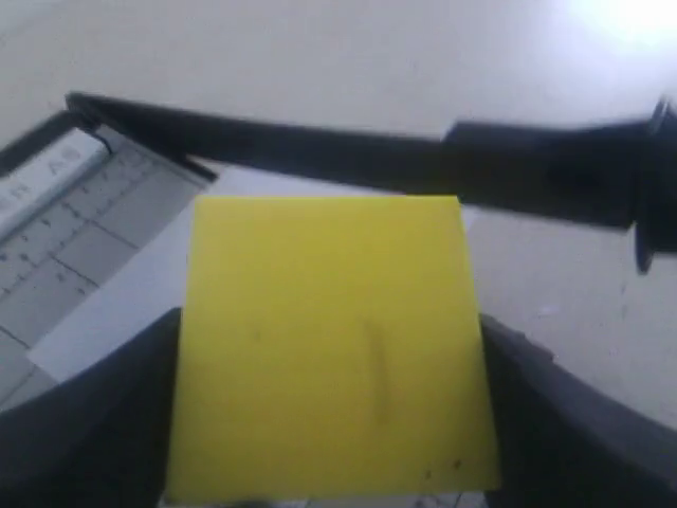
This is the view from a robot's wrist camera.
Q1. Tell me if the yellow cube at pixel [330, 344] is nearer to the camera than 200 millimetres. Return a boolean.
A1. True

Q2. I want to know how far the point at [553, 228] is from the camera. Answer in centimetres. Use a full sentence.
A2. The camera sees the point at [553, 228] at a depth of 27.4 centimetres.

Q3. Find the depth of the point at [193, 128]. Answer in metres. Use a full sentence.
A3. Measured from the camera, the point at [193, 128] is 0.216 metres away.

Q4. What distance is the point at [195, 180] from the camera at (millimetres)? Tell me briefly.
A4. The depth of the point at [195, 180] is 227 millimetres.

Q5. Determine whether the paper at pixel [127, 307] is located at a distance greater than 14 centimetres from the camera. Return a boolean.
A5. True

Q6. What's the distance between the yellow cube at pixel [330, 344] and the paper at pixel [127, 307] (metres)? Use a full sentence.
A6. The distance of the yellow cube at pixel [330, 344] from the paper at pixel [127, 307] is about 0.115 metres.

